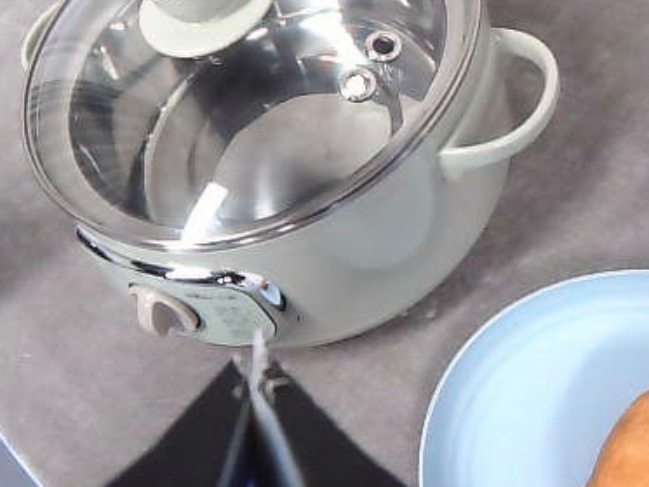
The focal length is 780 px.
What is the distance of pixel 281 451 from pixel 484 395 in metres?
0.319

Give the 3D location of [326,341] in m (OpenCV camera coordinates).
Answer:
(0.001, 0.051, 0.412)

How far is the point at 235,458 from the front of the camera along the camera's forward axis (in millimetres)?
102

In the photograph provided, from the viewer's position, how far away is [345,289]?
0.377 meters

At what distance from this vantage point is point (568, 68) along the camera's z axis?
19.30 inches

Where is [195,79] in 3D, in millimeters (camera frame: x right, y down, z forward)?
(-80, -103, 483)

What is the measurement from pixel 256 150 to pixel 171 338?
0.432 ft

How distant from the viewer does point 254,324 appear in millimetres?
378

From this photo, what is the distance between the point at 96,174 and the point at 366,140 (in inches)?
6.41

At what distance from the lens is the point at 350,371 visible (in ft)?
1.430

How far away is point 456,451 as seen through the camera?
39.1cm

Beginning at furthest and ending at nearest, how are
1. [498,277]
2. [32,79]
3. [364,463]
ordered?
[498,277] → [32,79] → [364,463]

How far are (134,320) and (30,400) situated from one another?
0.082 m

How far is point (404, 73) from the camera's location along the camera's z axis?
17.74 inches

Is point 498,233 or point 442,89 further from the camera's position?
point 498,233

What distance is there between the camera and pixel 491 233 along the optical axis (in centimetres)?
45.2

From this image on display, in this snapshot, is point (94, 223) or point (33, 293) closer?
point (94, 223)

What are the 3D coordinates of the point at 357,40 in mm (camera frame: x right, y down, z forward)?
(20, -122, 471)

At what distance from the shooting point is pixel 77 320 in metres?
0.501

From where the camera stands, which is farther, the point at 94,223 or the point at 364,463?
the point at 94,223

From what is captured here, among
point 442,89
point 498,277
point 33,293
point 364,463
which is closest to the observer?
point 364,463

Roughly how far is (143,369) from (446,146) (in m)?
0.236

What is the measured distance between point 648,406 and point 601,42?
0.246 metres
